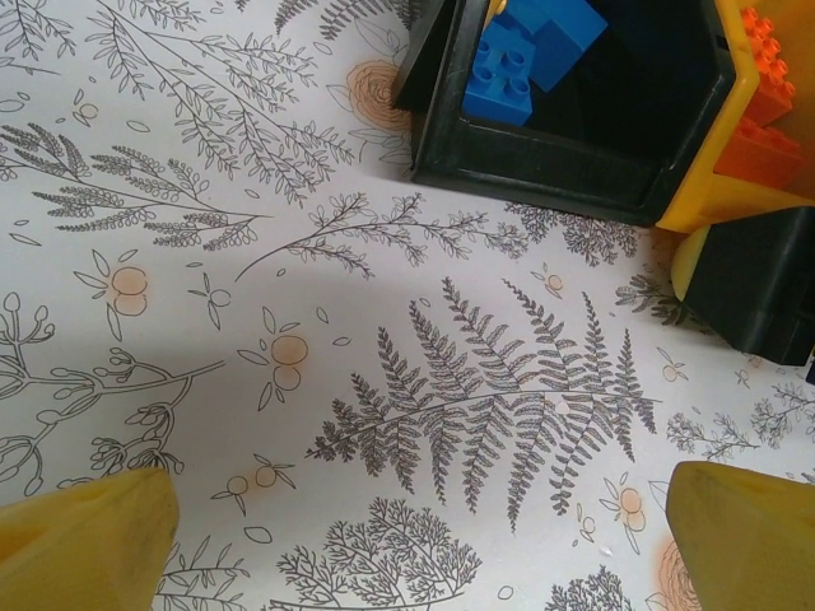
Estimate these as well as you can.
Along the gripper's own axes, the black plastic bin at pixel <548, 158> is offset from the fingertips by 52 millimetres right, 39 millimetres up and 132 millimetres forward.
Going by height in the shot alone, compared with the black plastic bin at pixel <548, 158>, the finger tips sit lower.
